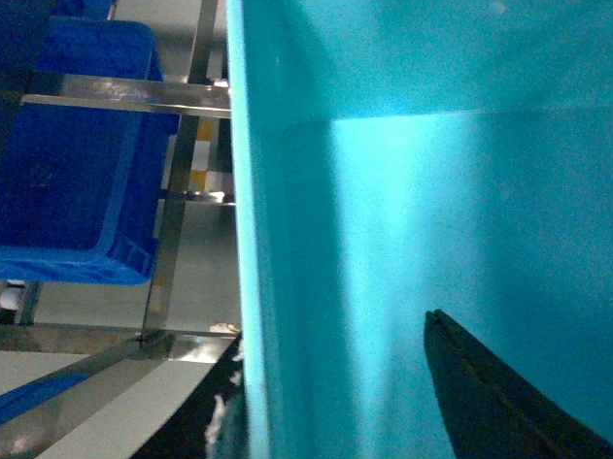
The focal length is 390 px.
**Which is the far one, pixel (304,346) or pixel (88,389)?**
Pixel (88,389).

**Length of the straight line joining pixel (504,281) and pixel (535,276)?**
Roughly 1.5 cm.

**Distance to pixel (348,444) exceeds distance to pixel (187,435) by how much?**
Roughly 9.8 cm.

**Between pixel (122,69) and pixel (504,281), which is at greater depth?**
Pixel (122,69).

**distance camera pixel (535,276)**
Roughly 17.6 cm.

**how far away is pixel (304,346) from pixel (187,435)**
Roughly 11.0 cm.

